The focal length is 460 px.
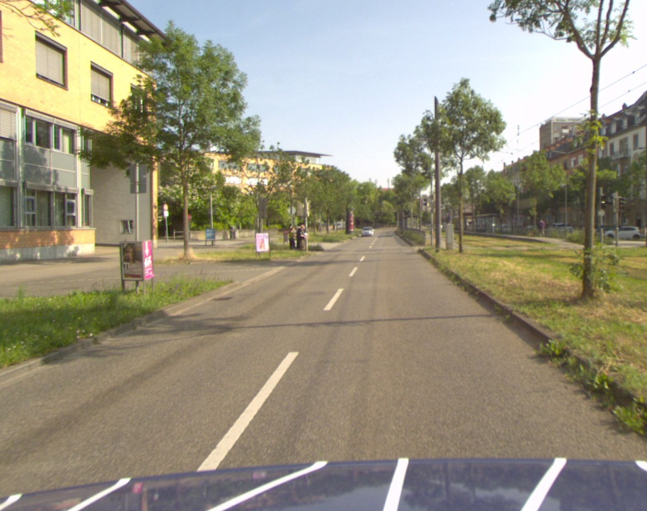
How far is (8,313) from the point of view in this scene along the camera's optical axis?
399 inches

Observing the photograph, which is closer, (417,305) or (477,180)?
(417,305)

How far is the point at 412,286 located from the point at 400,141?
19858 millimetres

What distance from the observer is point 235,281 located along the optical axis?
50.9ft

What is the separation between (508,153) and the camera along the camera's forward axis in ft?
77.9

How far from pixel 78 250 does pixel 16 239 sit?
12.7ft

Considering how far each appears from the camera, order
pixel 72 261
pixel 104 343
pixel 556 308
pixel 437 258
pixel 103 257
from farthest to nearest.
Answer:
1. pixel 103 257
2. pixel 72 261
3. pixel 437 258
4. pixel 104 343
5. pixel 556 308

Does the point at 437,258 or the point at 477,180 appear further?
the point at 477,180

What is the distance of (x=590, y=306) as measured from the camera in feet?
22.1

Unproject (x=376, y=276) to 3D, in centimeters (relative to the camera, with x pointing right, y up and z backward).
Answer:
(192, -67, -1520)

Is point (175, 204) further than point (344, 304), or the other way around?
point (175, 204)

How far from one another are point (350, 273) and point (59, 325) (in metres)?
9.44

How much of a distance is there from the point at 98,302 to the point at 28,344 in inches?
153

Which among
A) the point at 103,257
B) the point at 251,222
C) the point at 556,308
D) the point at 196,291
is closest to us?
the point at 556,308

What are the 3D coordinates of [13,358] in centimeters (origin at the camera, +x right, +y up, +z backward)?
(-359, -121, -644)

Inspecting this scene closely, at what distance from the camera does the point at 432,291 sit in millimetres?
11129

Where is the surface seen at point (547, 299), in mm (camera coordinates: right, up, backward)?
(4360, -853, -8343)

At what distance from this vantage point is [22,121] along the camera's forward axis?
21726mm

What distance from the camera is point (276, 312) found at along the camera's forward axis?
9.77m

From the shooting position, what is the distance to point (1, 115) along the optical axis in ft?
67.5

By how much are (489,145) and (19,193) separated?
19758mm

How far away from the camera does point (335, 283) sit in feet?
46.3

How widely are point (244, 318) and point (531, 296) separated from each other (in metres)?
5.61
